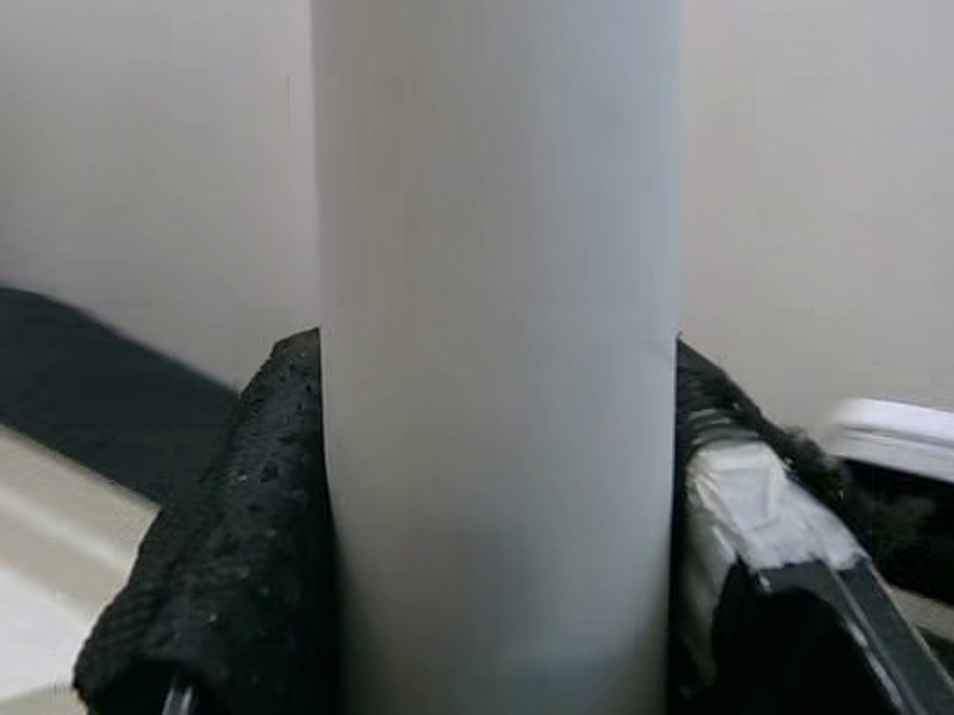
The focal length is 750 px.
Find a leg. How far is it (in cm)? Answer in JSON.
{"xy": [494, 299], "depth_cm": 5.7}
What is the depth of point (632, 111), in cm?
5.9
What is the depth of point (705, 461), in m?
0.063
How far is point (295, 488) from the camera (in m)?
0.061
